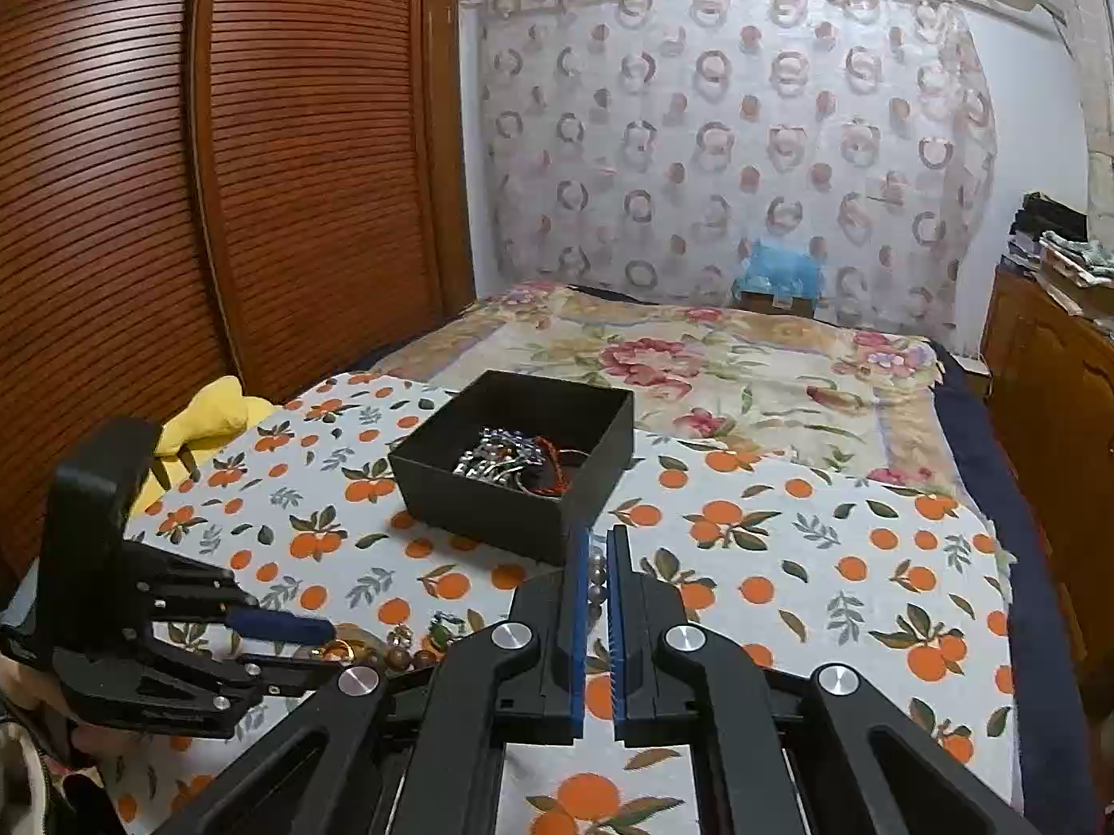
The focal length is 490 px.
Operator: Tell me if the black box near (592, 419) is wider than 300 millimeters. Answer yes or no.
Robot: no
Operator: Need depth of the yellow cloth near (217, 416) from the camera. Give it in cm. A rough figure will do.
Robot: 60 centimeters
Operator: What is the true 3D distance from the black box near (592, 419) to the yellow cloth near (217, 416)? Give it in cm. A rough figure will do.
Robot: 64 centimeters
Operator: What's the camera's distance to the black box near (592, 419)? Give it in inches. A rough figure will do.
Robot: 15 inches
